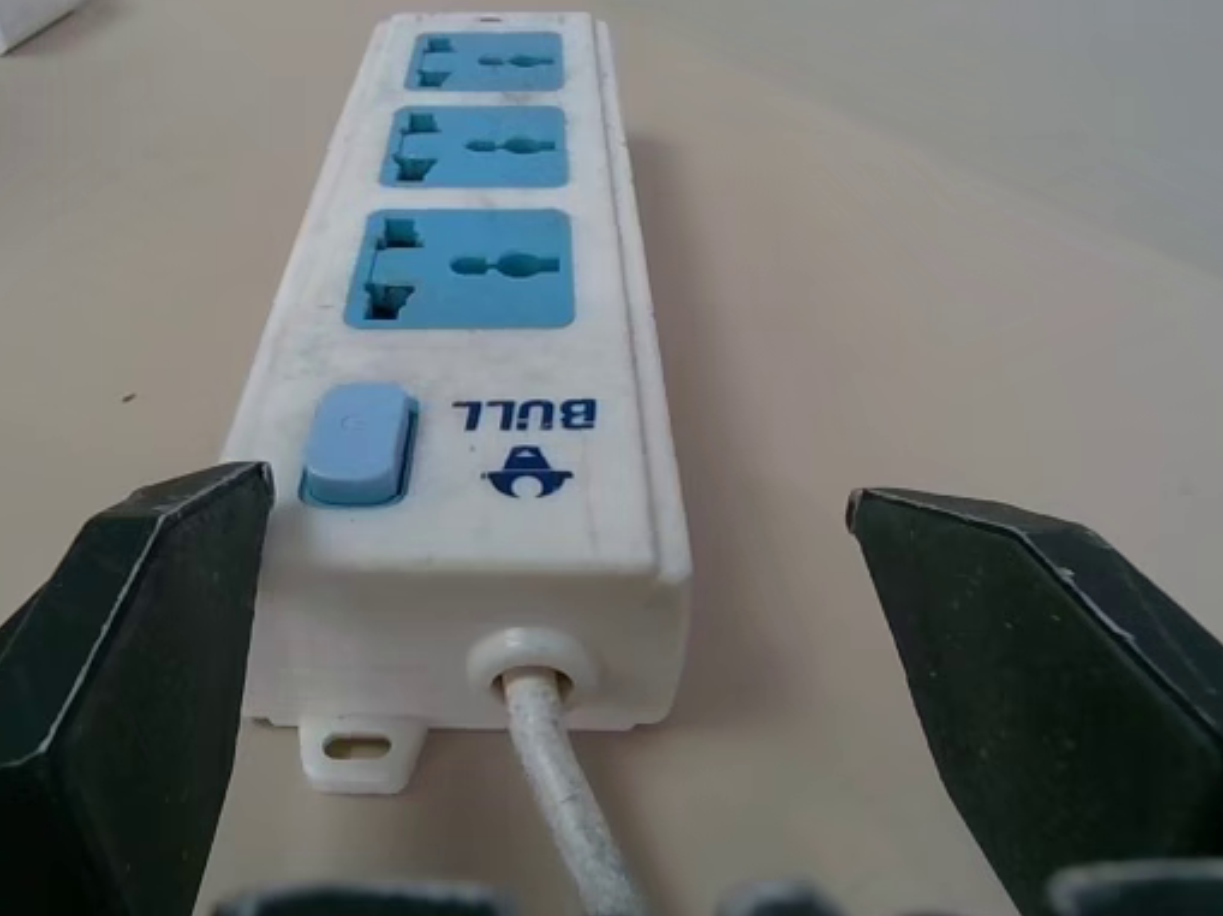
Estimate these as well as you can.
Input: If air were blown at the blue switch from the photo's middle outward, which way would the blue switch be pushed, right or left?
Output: left
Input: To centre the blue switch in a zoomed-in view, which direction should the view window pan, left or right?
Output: left
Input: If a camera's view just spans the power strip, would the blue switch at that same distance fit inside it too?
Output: yes
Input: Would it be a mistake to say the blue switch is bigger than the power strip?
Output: yes
